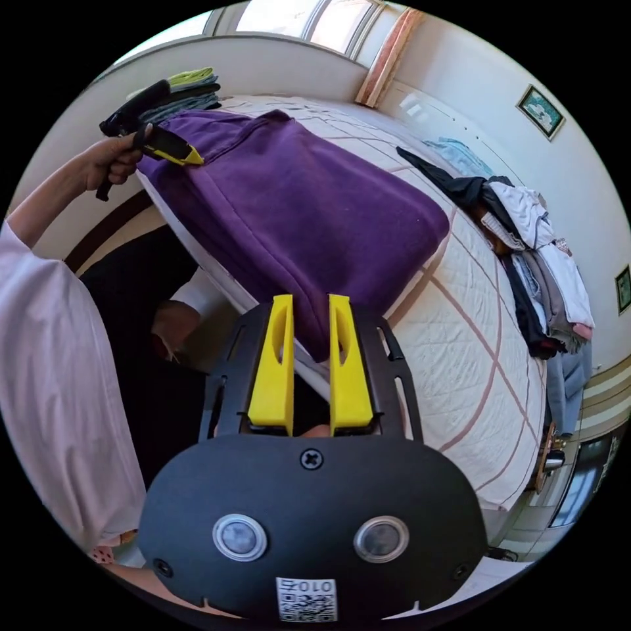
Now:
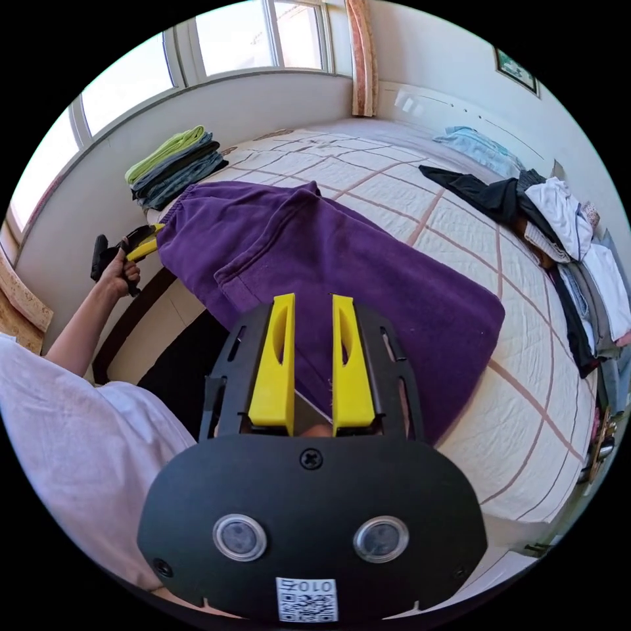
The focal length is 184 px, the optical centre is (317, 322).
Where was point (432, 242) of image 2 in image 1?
hidden
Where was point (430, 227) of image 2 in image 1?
hidden
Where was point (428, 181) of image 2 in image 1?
[399, 157]
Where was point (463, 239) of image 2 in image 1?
hidden
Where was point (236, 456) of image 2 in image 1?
on the gripper
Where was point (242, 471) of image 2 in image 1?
on the gripper
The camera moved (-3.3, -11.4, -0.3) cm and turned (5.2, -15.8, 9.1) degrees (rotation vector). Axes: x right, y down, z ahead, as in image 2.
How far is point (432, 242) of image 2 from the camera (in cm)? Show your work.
Same point in image 1: hidden, so can't triangulate
Estimated depth ≈ 24.6 cm
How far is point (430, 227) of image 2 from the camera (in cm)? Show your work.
Same point in image 1: hidden, so can't triangulate
Estimated depth ≈ 26.3 cm
